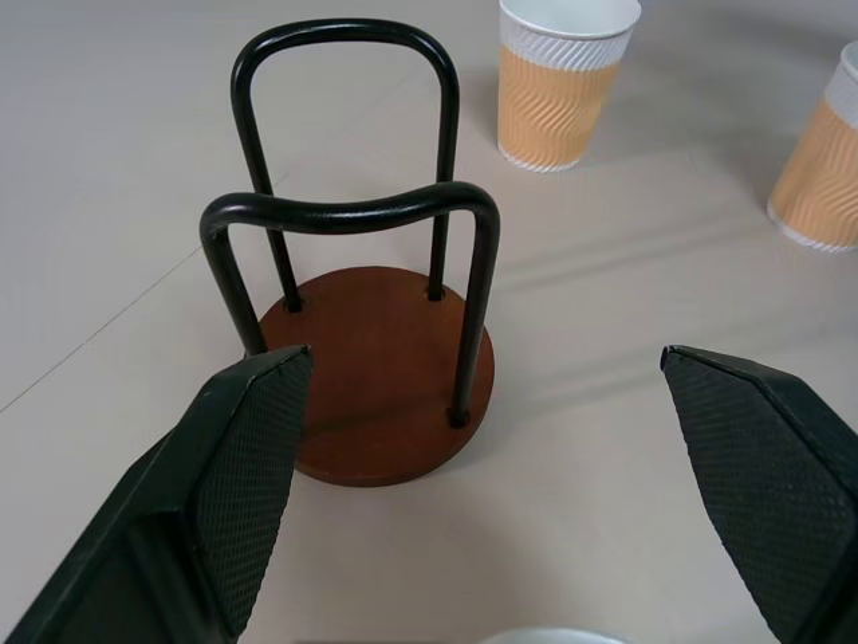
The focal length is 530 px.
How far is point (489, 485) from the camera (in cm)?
20.0
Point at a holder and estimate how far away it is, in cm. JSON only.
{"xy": [382, 328], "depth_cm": 23.3}
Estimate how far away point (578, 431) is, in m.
0.21
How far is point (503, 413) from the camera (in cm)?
21.7
